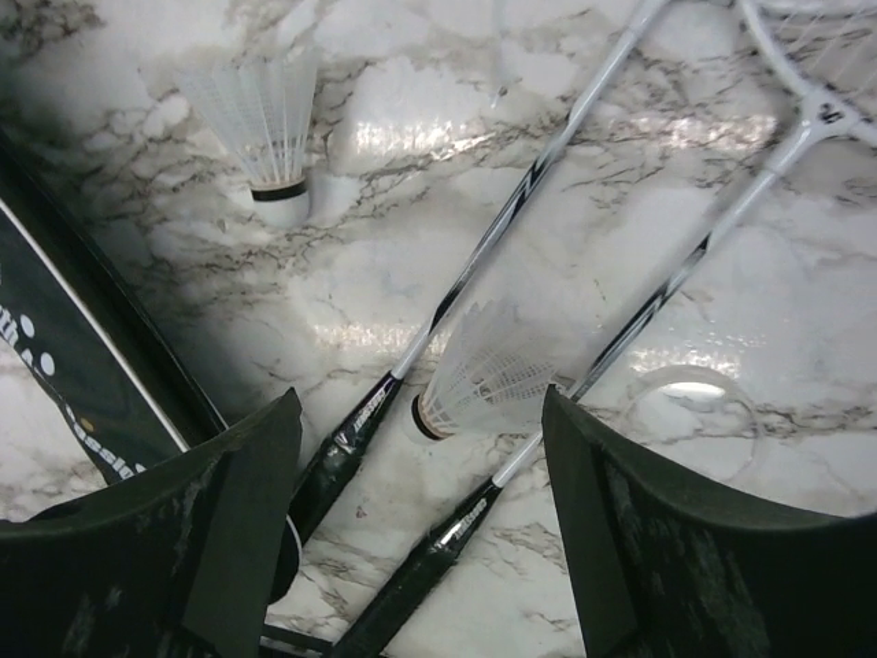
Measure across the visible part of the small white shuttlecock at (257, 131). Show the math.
Physical size: about 7.1 cm
Endpoints: (246, 62), (273, 224)
Apparent size = sqrt((273 - 246)^2 + (224 - 62)^2) = 164 px
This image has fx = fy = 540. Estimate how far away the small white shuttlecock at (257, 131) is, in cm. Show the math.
Distance from the camera = focal length * physical size / apparent size = 540 * 7.1 / 164 = 23.4 cm
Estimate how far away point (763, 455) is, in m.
0.25
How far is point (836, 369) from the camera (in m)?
0.23
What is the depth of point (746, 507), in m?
0.07
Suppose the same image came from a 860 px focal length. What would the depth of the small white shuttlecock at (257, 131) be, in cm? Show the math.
Distance from the camera = focal length * physical size / apparent size = 860 * 7.1 / 164 = 37.2 cm
